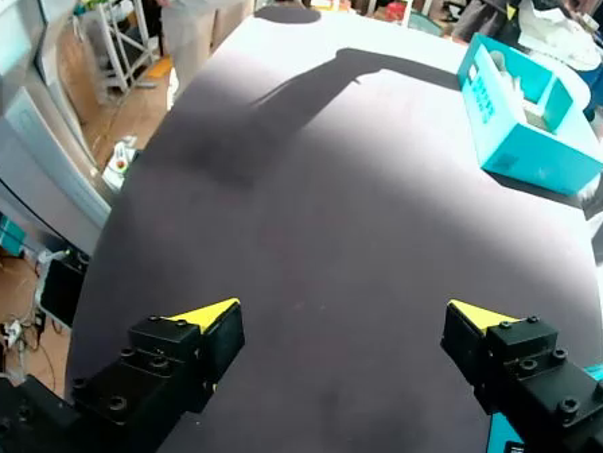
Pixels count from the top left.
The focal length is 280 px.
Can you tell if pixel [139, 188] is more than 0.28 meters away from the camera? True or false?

true

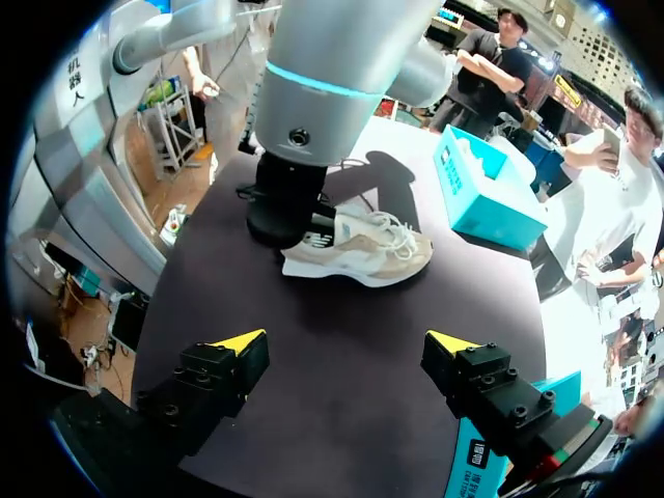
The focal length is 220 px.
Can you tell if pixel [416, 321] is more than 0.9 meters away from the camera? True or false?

false

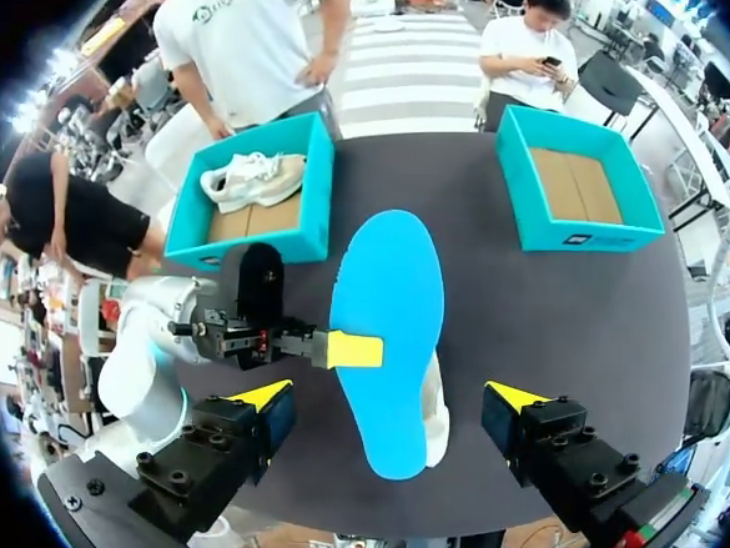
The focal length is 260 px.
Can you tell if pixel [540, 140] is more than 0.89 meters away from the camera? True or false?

false

